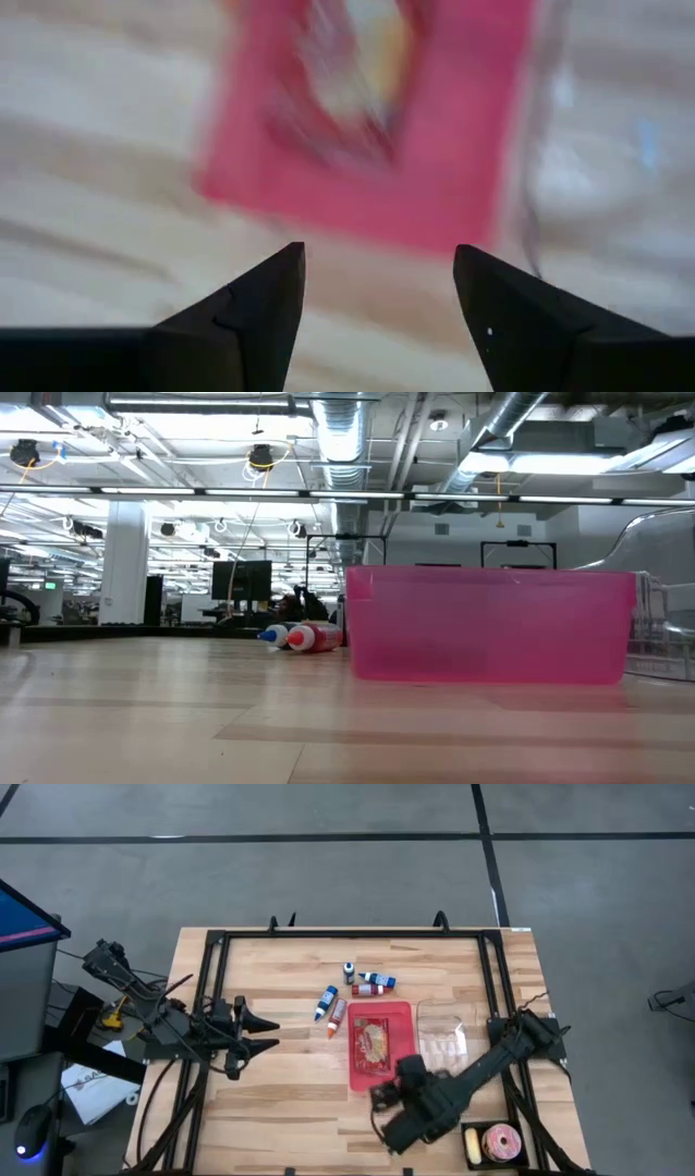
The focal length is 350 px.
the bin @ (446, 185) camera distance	27.4 centimetres
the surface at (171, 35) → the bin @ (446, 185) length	27.3 centimetres
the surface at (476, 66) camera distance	28.2 centimetres
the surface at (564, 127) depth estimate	27.1 centimetres
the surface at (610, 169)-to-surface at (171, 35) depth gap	4.9 centimetres
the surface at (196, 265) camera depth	28.6 centimetres
